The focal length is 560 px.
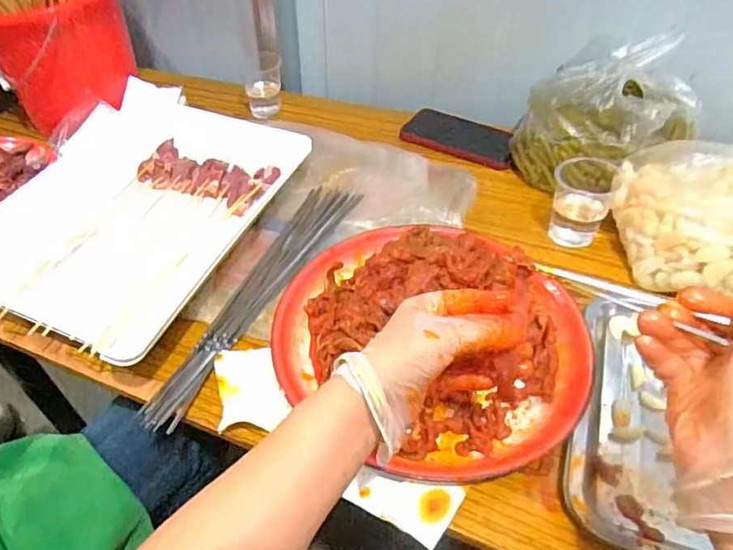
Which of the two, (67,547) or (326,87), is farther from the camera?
(326,87)

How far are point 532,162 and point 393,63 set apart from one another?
302 mm

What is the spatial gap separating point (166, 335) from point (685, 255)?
0.524 m

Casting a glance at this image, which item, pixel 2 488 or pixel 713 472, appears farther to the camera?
pixel 2 488

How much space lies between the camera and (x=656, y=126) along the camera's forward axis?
2.250 ft

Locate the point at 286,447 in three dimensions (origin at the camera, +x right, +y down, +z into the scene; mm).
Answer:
(-46, 100, 315)

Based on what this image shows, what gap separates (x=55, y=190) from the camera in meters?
0.637

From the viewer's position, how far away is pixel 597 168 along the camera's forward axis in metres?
0.694

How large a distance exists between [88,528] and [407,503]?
0.335 m

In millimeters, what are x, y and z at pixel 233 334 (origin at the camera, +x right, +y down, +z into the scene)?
(-139, 62, 564)

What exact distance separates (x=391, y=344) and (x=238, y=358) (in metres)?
0.242

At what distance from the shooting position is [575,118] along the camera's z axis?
0.676 meters

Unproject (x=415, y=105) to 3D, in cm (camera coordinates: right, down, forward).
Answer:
(7.3, -26.8, 91.0)

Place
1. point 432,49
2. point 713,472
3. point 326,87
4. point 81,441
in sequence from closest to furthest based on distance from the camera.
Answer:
1. point 713,472
2. point 81,441
3. point 432,49
4. point 326,87

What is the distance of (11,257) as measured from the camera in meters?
0.562

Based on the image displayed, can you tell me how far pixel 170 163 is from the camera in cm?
71.1

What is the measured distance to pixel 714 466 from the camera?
0.310 metres

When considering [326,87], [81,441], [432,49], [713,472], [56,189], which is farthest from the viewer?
[326,87]

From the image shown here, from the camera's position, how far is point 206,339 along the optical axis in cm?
55.9

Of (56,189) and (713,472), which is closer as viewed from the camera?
(713,472)

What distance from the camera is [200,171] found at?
0.708 m

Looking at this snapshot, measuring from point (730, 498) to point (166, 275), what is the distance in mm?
517

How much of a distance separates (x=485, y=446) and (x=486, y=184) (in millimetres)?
376
